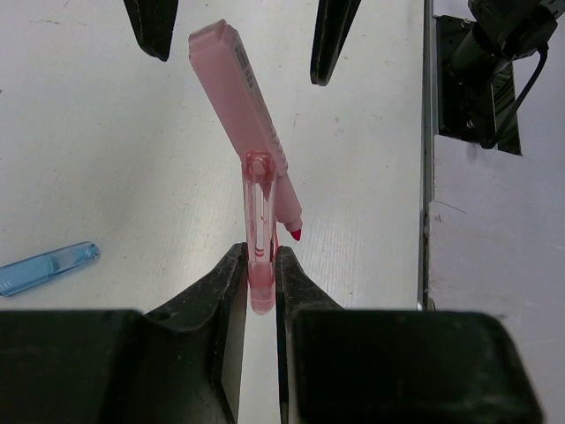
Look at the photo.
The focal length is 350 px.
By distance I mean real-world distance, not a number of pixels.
The spot at (433, 253) and the spot at (197, 140) are 284 millimetres apart.
The spot at (549, 36) appears at a camera distance of 356 millimetres.
The camera sees the spot at (433, 253) at a depth of 369 millimetres.
The image puts the spot at (21, 93) at a depth of 378 millimetres.
The distance from the spot at (216, 374) to the spot at (88, 15) is 504 millimetres.
As for the spot at (216, 374) and the spot at (553, 197), the farther away is the spot at (553, 197).
In the real scene, the spot at (549, 36) and the spot at (21, 93) are separated by 566 millimetres, point to point.
Measured from the camera, the spot at (88, 15) is 426 millimetres away.
